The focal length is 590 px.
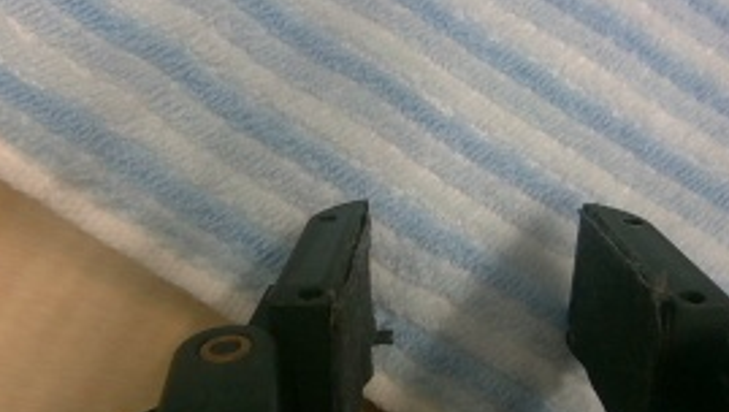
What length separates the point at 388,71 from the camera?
12.9 centimetres

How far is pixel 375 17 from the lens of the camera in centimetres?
13.1

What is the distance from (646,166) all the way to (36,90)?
5.08 inches

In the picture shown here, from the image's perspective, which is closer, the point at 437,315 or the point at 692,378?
the point at 692,378

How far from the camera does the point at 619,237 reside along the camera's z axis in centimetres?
8.5

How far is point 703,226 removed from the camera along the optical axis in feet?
0.407

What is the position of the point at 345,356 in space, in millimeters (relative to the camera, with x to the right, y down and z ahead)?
(-2, 20, 77)

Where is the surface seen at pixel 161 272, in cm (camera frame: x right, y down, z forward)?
(-3.8, 1.3, 11.6)

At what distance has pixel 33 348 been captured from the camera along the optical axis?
111mm

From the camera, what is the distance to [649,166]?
12.8cm

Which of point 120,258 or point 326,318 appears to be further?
point 120,258

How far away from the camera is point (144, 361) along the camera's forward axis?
11.2cm

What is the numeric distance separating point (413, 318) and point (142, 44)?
0.079m

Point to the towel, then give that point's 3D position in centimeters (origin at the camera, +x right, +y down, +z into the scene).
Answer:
(592, 71), at (5.2, -3.1, 13.2)

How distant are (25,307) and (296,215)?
0.052 meters

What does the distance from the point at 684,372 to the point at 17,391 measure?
110mm

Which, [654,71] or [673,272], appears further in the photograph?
[654,71]

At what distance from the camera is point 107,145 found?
0.400 ft
